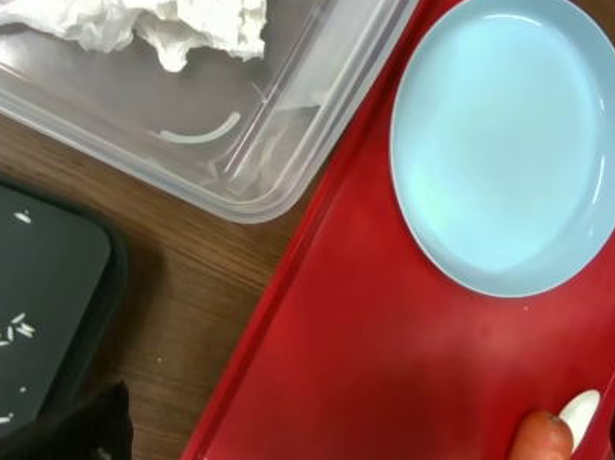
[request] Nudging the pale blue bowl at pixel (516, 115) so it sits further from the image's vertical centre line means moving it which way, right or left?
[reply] right
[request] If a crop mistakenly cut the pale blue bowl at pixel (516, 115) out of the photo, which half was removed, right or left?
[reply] right
